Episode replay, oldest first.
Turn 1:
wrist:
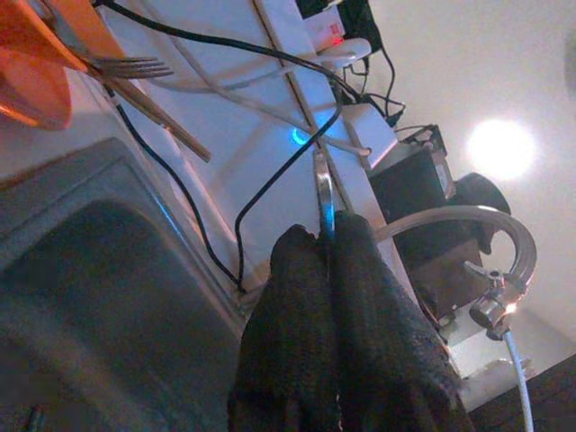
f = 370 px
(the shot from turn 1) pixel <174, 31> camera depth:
0.326 m.
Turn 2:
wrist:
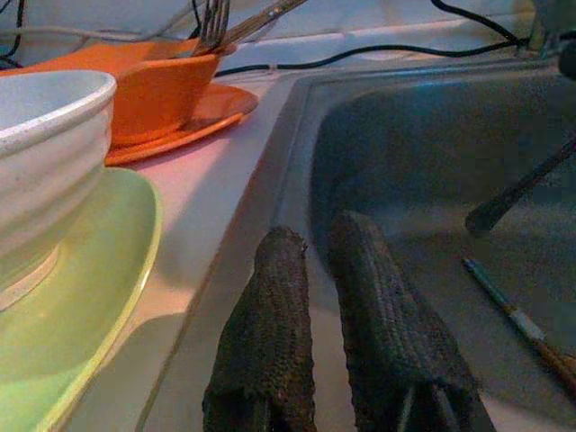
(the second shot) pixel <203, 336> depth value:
0.120 m.
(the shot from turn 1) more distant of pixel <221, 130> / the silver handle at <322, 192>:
Pixel <221, 130>.
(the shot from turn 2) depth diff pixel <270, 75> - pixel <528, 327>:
0.122 m.
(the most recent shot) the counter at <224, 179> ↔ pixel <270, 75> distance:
0.237 m.
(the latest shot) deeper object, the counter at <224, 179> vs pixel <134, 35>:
Pixel <134, 35>.
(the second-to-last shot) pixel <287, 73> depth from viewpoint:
0.423 m.
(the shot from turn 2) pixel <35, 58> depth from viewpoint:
0.461 m.
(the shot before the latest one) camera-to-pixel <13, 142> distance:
0.213 m.
